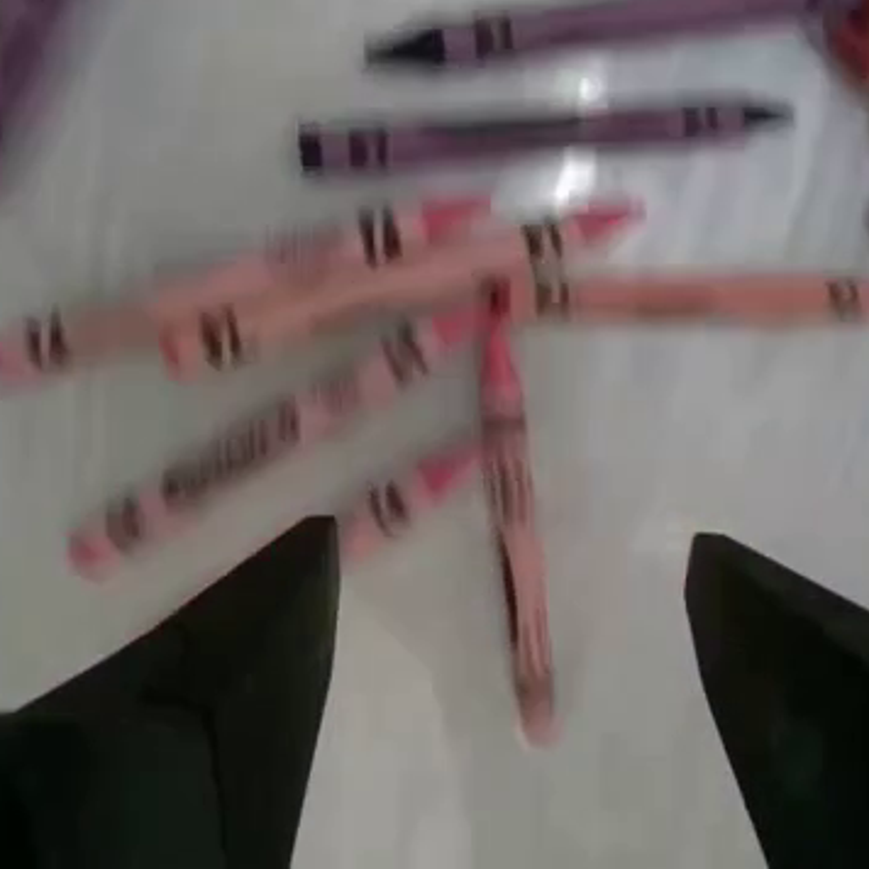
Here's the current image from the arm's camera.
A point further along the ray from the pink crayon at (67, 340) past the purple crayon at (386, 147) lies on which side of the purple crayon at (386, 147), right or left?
right

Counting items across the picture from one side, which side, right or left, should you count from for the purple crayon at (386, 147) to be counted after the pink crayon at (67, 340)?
left

